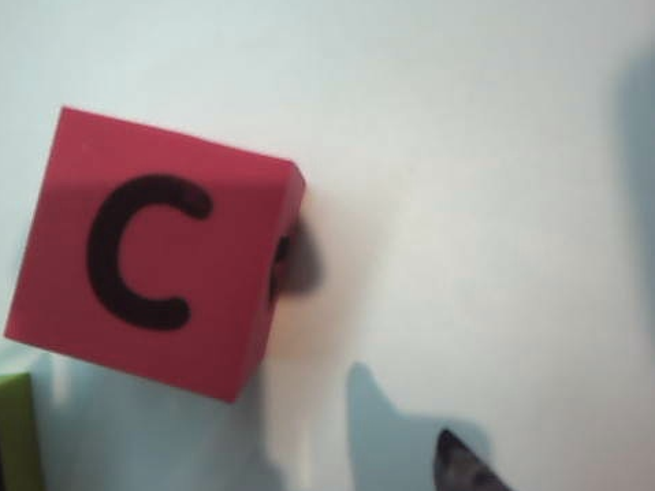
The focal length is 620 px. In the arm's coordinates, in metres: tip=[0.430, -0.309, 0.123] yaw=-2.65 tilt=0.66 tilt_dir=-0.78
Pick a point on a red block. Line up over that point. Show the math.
Red block: pixel (155, 263)
Spot straight below the gripper: (274, 376)
Error right in the picture ≈ -0.016 m
Error up in the picture ≈ 0.029 m
Picture right, in the arm's axes = (cos(yaw), sin(yaw)) = (cos(-2.65), sin(-2.65)) = (-0.882, -0.472)
Picture up, in the arm's axes = (-sin(yaw), cos(yaw)) = (0.472, -0.882)
Move = error right · picture right + error up · picture up = -0.016 · (-0.882, -0.472) + 0.029 · (0.472, -0.882) = (0.028, -0.018) m
Goal = tip + move = (0.430, -0.309) + (0.028, -0.018) = (0.458, -0.327) m
Distance to move = √(0.028² + (-0.018)²) = 0.033 m
Lined up to begin with (within 0.02 m)? 0.033 ≥ 0.02, so no
